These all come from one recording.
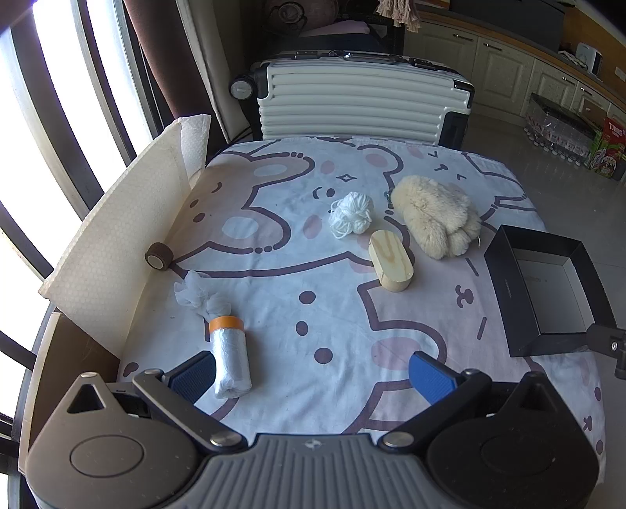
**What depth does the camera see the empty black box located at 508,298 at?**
Roughly 33.1 cm from the viewpoint.

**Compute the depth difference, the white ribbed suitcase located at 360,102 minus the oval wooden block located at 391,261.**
Just about 15.5 cm.

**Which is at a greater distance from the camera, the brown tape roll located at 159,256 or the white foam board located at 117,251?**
The brown tape roll lies farther out.

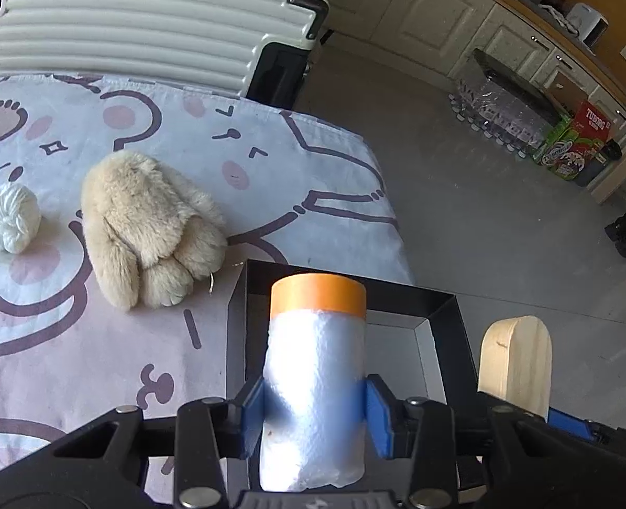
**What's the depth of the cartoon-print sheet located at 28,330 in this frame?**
I'd say 25.2 cm.

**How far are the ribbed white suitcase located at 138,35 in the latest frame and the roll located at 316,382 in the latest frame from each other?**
~51.7 cm

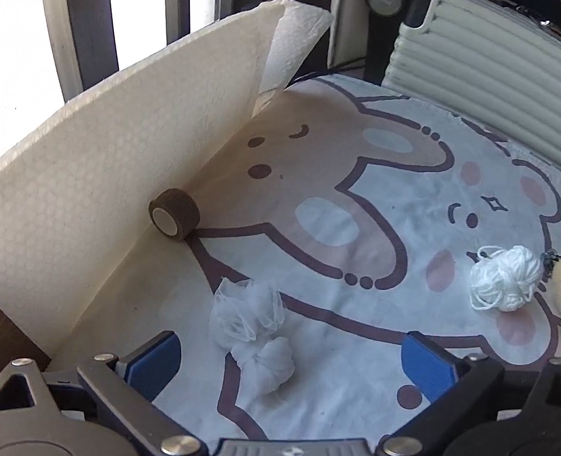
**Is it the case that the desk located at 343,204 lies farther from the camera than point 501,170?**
no

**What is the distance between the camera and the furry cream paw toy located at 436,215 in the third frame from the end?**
Its depth is about 39.2 cm.

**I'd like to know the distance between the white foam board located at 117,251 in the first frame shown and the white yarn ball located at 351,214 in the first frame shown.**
The distance is about 34.4 cm.

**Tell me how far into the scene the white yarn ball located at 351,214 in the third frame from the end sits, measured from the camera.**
The white yarn ball located at 351,214 in the third frame from the end sits about 41.6 cm away.

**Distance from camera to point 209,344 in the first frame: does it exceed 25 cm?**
yes

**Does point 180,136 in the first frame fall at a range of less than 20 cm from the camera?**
no

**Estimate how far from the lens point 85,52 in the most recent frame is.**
Close to 29.0 cm.

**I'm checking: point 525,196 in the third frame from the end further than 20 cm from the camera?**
yes

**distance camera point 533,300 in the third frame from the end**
It's roughly 36.1 cm from the lens.

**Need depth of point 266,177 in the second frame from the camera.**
I'd estimate 45.8 cm.

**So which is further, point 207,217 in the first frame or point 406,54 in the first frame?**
Farther: point 406,54 in the first frame

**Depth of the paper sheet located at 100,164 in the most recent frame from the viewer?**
It's about 24.0 cm away.

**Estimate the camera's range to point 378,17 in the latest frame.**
Maybe 48.2 cm.

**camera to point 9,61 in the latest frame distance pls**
It's 28.3 cm away.

